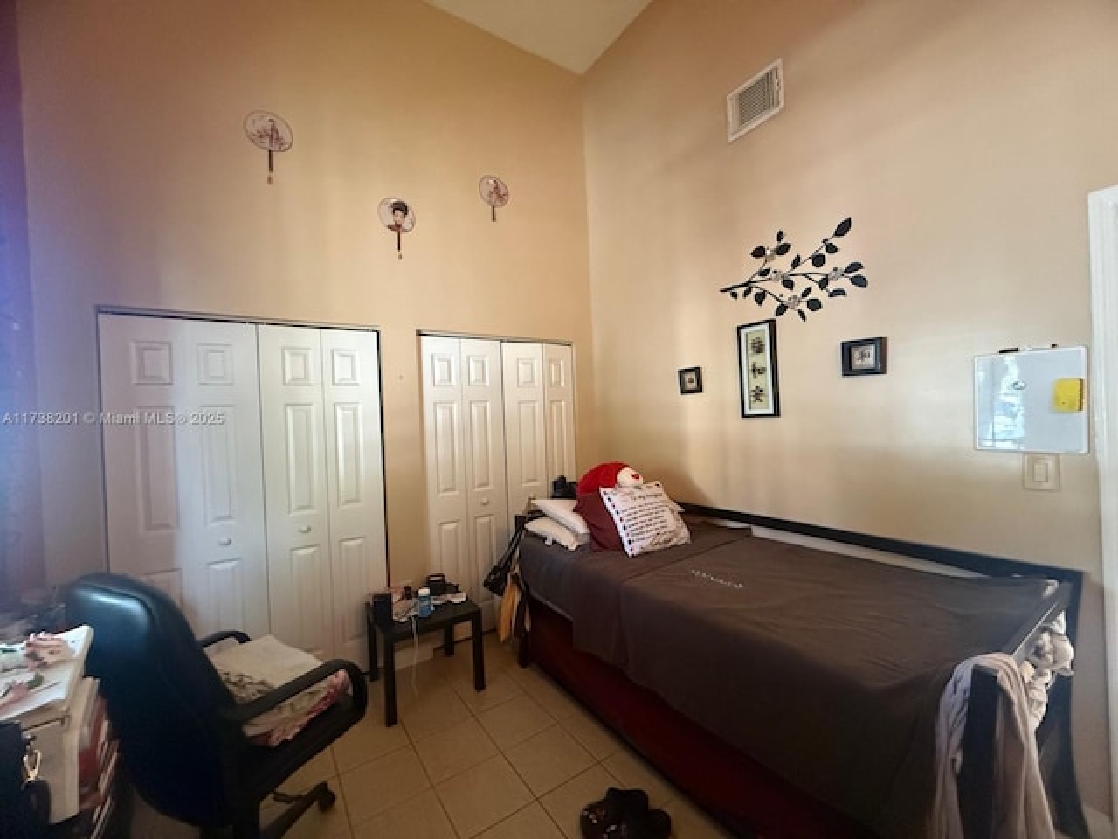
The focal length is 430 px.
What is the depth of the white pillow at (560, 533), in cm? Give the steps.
Edges: (528, 521), (583, 545)
True span ≈ 32.4 cm
Span in the image = sqrt((583 - 528)^2 + (545 - 521)^2) = 60 px
Depth = focal length * true span / span in the image = 430 * 32.4 / 60 = 232.2 cm
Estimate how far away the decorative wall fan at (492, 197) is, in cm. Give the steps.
Edges: (479, 180), (497, 220)
True span ≈ 29.6 cm
Span in the image = sqrt((497 - 479)^2 + (220 - 180)^2) = 44 px
Depth = focal length * true span / span in the image = 430 * 29.6 / 44 = 289.3 cm
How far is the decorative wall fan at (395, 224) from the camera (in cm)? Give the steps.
Edges: (379, 205), (402, 256)
True span ≈ 33.2 cm
Span in the image = sqrt((402 - 379)^2 + (256 - 205)^2) = 56 px
Depth = focal length * true span / span in the image = 430 * 33.2 / 56 = 254.9 cm
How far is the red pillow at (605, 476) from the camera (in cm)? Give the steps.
Edges: (578, 479), (626, 467)
True span ≈ 29.1 cm
Span in the image = sqrt((626 - 578)^2 + (479 - 467)^2) = 49 px
Depth = focal length * true span / span in the image = 430 * 29.1 / 49 = 255.4 cm
